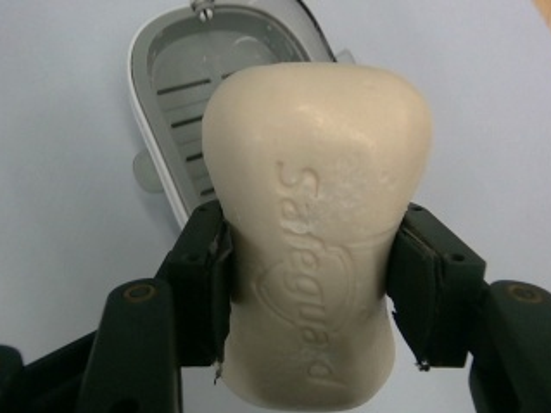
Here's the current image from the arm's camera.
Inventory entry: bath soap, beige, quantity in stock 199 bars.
Q: From where this photo was taken, how far away is the surface at (446,203)?
A: 21.9 centimeters.
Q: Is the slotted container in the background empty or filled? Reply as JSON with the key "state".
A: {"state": "empty"}
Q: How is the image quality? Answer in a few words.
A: Slightly soft and grainy
Q: What's the distance to the surface at (106,18) from the camera position?
A: 20.9 centimeters.
Q: Depth of the slotted dish @ (170,95) from the viewer?
A: 17.1 centimeters.
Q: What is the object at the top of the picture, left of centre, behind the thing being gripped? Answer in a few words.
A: A grey slotted soap dish
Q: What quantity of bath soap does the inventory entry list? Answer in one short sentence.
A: The entry lists 199 bars in stock.
Q: Which is the far one, the surface at (405,310) or the surface at (458,185)?
A: The surface at (458,185).
